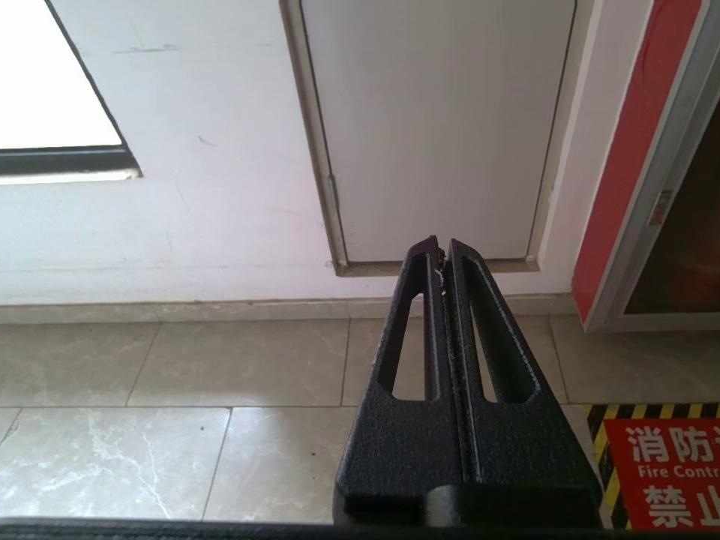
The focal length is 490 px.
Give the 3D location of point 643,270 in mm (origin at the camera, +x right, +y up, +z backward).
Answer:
(629, 0, -1028)

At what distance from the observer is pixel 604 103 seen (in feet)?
3.127

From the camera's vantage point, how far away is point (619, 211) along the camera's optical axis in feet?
3.185

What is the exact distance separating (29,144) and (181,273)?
0.463 metres

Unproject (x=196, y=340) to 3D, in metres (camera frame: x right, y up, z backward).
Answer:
(-0.484, -0.208, -1.497)

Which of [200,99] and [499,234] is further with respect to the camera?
[499,234]

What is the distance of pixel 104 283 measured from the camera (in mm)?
1476

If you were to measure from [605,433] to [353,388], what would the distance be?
65.6 centimetres

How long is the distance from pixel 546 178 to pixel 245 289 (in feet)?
2.882

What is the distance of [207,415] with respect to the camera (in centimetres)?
133.0

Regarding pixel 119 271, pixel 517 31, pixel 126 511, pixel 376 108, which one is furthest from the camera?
pixel 119 271

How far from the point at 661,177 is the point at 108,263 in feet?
4.538

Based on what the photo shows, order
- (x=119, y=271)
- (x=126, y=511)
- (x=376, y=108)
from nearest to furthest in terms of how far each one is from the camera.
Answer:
(x=376, y=108) < (x=126, y=511) < (x=119, y=271)

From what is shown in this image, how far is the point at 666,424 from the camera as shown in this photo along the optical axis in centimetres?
115.0

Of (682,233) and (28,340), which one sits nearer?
(682,233)

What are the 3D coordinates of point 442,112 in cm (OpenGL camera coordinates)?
(17.9, 34.0, -103.4)

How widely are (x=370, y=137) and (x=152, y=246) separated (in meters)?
0.673

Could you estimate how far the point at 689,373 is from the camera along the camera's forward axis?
1.227 metres

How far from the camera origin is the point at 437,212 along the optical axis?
123.0cm

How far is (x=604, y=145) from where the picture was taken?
1018 mm

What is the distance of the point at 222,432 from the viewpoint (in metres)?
1.292

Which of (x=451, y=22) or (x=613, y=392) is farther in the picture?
(x=613, y=392)

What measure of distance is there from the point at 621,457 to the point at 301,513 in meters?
0.771
